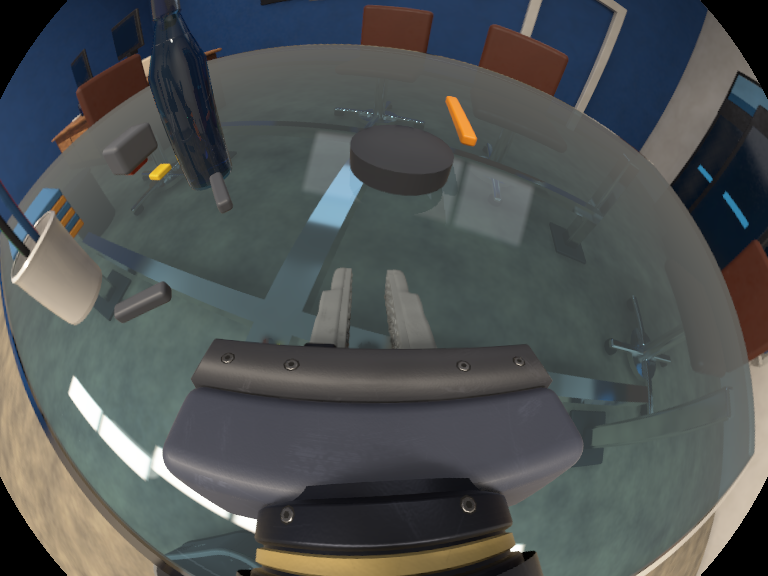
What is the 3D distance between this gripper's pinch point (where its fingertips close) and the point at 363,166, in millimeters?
126

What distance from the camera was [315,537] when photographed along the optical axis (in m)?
0.026

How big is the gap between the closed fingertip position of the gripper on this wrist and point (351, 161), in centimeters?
14.9

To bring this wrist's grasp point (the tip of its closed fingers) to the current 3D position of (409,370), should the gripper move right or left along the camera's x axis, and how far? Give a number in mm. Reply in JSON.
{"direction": "right", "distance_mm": 17}

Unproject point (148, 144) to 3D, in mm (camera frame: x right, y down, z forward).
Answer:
(-329, -201, 211)

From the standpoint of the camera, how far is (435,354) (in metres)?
0.077

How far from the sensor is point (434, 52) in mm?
2771

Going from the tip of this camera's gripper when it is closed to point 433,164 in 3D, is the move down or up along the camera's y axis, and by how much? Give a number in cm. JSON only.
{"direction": "up", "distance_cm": 11.3}

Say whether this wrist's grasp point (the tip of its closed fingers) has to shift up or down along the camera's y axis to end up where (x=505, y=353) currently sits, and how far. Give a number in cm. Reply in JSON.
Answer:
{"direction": "down", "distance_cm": 2.5}

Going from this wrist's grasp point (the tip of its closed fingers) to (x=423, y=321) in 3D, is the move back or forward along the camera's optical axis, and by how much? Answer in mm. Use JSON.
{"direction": "back", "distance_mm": 50}

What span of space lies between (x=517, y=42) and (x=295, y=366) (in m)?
1.943

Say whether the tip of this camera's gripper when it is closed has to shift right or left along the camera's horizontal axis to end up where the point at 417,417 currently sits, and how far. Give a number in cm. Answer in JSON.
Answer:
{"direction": "right", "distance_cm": 1.8}

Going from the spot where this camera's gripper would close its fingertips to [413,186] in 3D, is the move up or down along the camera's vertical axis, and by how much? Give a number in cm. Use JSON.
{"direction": "up", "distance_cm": 9.1}

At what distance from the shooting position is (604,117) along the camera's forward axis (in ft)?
8.382

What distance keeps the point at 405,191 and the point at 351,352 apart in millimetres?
193

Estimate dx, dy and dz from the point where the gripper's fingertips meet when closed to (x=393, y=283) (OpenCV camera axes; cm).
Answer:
(1.5, 0.1, -2.0)

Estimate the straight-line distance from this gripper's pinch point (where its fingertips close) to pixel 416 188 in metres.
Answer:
0.119

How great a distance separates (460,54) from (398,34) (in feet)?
7.724

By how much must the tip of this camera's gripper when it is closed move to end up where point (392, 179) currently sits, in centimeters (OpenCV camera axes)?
(1.7, -9.5, 5.7)

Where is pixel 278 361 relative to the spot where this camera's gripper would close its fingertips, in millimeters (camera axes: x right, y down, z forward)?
(-21, 25, -96)
